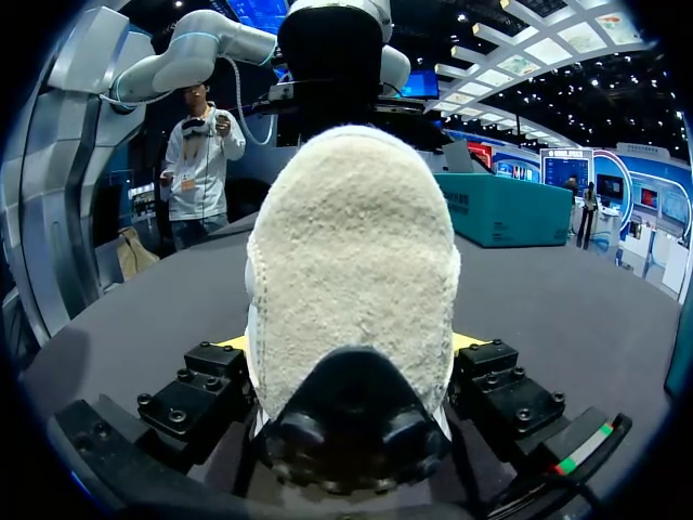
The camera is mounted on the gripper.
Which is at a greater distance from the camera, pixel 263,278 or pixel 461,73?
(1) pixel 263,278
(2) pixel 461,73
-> (2) pixel 461,73
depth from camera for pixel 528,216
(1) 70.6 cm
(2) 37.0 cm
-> (2) 37.0 cm
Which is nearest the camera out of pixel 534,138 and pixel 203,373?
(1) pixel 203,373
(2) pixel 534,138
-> (1) pixel 203,373
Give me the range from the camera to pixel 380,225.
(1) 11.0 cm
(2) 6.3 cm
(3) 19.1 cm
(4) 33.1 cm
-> (2) 6.3 cm
